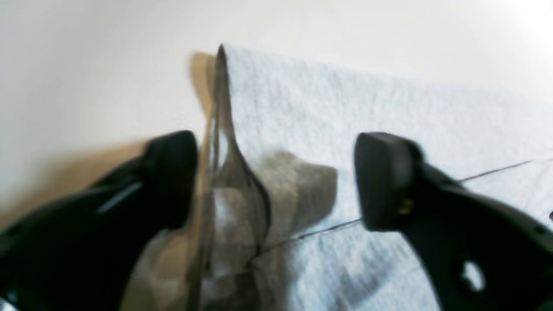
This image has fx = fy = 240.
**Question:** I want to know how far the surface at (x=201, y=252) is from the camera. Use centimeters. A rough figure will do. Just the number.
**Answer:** 11

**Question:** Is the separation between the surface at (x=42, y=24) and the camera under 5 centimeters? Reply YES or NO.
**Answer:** NO

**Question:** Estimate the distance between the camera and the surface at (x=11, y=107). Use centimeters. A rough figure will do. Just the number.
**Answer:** 9

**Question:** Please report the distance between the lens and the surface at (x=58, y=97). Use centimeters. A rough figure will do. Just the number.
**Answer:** 10

